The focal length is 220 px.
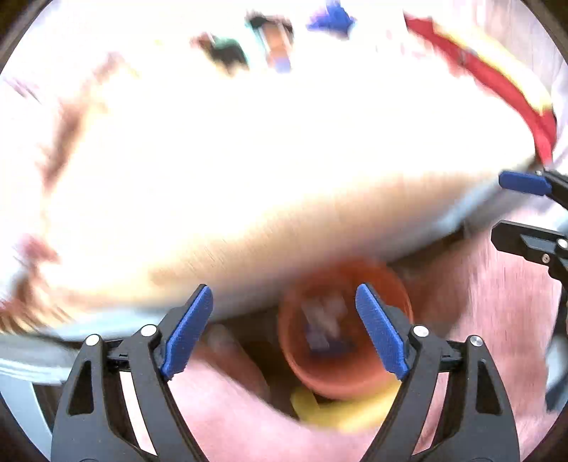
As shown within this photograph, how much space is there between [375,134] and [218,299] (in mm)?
179

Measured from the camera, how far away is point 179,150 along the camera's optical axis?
6.74 inches

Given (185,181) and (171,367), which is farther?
(185,181)

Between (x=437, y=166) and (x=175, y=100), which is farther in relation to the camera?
(x=175, y=100)

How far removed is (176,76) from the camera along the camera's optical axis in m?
0.259

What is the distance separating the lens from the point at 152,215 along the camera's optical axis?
0.439 feet

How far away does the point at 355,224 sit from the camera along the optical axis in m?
0.144

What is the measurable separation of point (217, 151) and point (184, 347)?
0.145m

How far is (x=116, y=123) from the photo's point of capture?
216mm

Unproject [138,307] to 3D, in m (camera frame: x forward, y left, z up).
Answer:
(0.123, 0.104, -0.054)

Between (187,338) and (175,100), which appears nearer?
(187,338)

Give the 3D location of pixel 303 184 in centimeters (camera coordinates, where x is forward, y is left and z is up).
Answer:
(14.1, -1.2, 3.0)

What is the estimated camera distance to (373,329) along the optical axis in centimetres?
9.2

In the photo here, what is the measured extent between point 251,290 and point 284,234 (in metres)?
0.047

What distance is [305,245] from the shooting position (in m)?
0.140

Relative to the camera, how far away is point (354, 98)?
0.666ft

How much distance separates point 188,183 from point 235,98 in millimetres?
144

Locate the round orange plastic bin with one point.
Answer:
(346,331)
